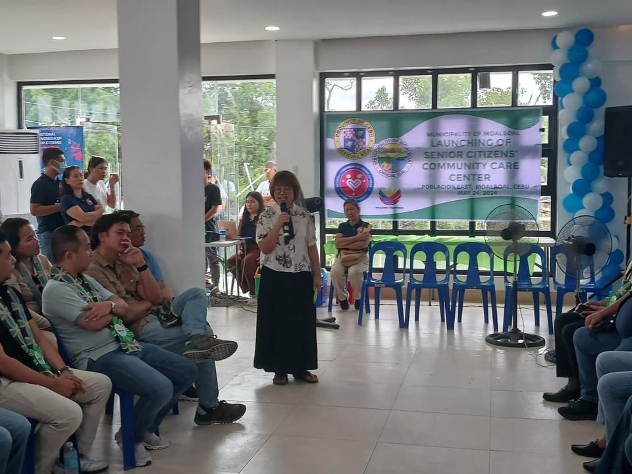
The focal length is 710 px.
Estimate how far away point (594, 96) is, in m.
7.656
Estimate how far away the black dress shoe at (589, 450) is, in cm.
370.3
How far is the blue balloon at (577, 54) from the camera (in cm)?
773.0
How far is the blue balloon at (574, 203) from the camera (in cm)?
794.1
